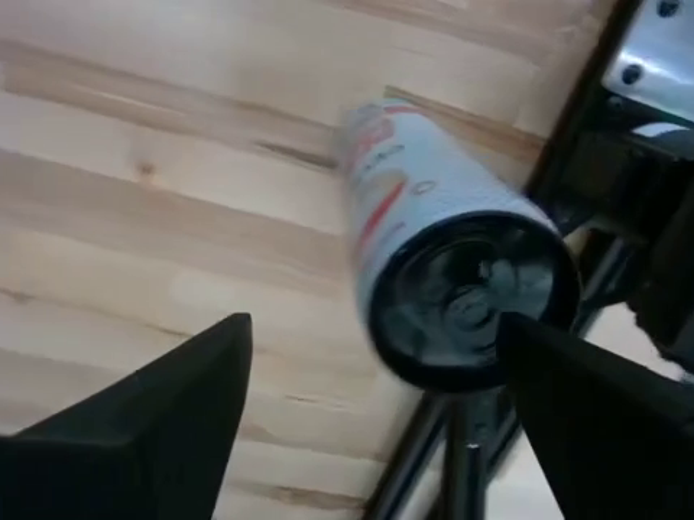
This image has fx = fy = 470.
1. tool tip to the canned beverage, in tool frame
Measure in cm.
1.8 centimetres right, 1.7 centimetres up and 0.9 centimetres forward
